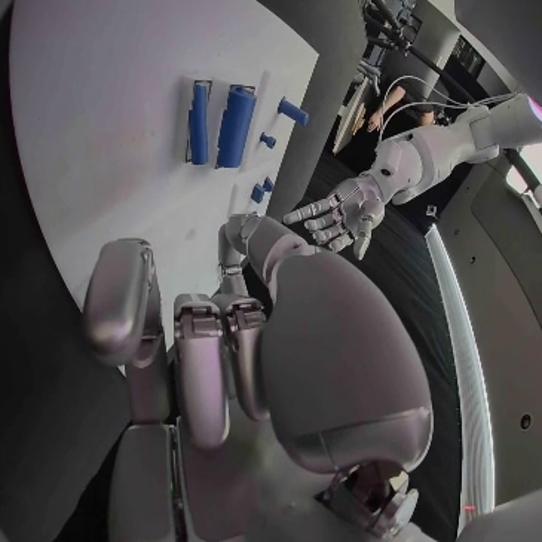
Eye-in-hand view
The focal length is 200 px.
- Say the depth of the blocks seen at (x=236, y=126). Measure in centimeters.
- Measured from the camera, the blocks seen at (x=236, y=126) is 16.0 cm away.
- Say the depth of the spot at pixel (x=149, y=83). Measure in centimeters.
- Measured from the camera, the spot at pixel (x=149, y=83) is 9.3 cm away.
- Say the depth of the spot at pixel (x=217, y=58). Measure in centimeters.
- Measured from the camera, the spot at pixel (x=217, y=58) is 12.6 cm away.
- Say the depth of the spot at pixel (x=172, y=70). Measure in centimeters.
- Measured from the camera, the spot at pixel (x=172, y=70) is 10.2 cm away.
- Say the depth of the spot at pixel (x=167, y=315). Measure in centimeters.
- Measured from the camera, the spot at pixel (x=167, y=315) is 25.6 cm away.
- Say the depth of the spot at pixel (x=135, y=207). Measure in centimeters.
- Measured from the camera, the spot at pixel (x=135, y=207) is 13.6 cm away.
